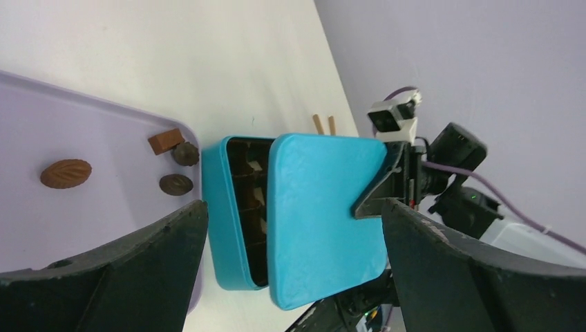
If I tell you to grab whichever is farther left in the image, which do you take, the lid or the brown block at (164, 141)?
the brown block

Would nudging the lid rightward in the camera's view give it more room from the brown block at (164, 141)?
yes

